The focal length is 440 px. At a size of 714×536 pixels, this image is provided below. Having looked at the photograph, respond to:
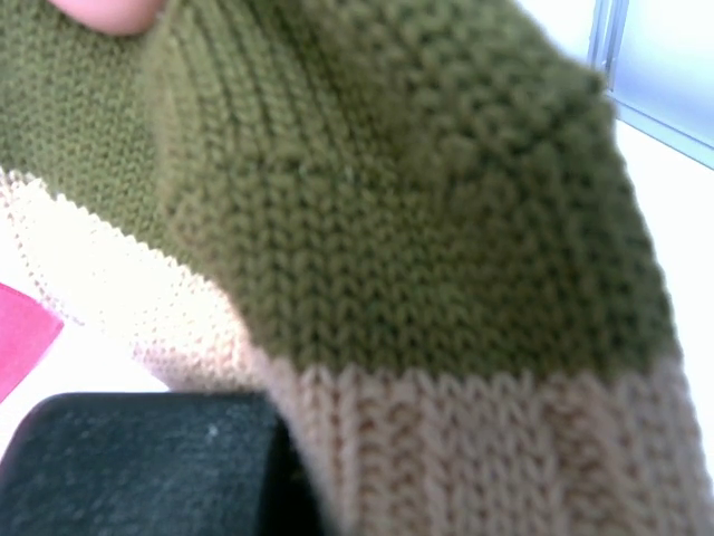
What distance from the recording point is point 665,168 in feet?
1.460

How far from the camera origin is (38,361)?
0.437m

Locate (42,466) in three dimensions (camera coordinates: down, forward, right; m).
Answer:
(0.014, 0.031, -0.023)

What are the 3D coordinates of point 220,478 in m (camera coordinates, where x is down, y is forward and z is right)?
(0.015, 0.031, -0.010)

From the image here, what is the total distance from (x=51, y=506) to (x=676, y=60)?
706mm

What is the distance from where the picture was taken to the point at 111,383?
1.306 feet

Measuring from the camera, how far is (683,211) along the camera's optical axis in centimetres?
39.8

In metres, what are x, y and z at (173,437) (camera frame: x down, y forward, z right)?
(0.012, 0.033, -0.014)

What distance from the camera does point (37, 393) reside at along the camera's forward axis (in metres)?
0.408

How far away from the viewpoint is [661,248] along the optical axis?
37.2 centimetres

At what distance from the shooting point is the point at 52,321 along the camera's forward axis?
0.439 meters

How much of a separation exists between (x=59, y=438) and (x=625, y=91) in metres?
0.719

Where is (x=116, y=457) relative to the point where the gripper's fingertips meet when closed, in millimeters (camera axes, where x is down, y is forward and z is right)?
(-5, -118, -14)

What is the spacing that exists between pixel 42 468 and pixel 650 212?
48.2 centimetres

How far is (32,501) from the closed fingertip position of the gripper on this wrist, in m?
0.121

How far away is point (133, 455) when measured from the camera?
3.2cm

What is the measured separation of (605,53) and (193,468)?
2.477ft

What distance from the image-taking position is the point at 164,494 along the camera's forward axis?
3.0 centimetres
